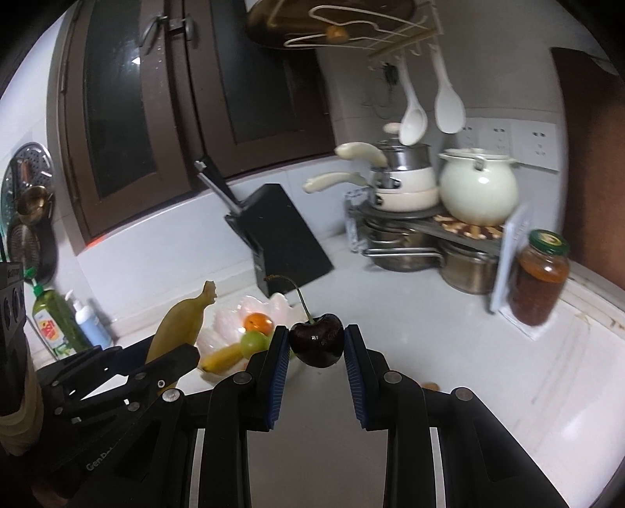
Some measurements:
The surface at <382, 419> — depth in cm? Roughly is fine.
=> Looks like 6 cm.
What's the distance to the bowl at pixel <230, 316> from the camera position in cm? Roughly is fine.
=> I'd estimate 40 cm.
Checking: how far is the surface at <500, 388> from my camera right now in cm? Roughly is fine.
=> I'd estimate 22 cm.
